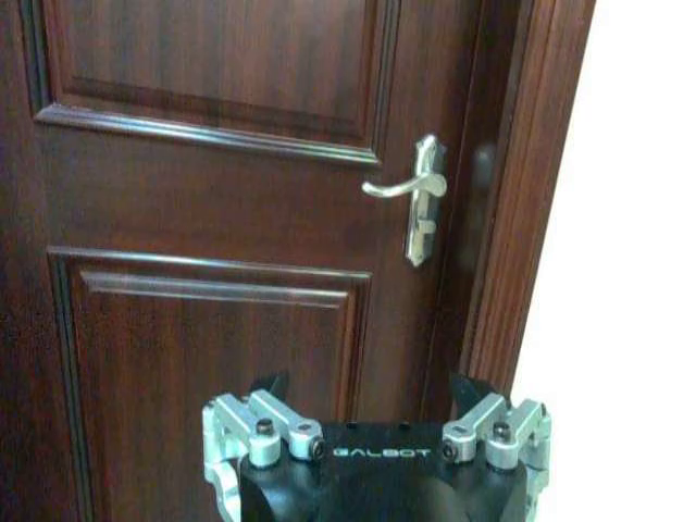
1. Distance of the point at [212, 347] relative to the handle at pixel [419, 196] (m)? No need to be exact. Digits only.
0.37
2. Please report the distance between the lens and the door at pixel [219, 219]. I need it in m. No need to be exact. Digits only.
0.52
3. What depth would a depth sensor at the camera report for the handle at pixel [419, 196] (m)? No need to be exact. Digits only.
0.54
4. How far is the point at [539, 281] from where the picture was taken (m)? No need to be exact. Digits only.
0.49
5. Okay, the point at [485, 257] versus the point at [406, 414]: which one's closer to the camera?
point at [485, 257]
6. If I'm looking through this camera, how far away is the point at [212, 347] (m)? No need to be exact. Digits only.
0.57
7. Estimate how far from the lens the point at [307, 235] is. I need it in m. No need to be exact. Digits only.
0.54
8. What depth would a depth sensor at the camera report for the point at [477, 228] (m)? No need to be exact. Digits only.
0.49
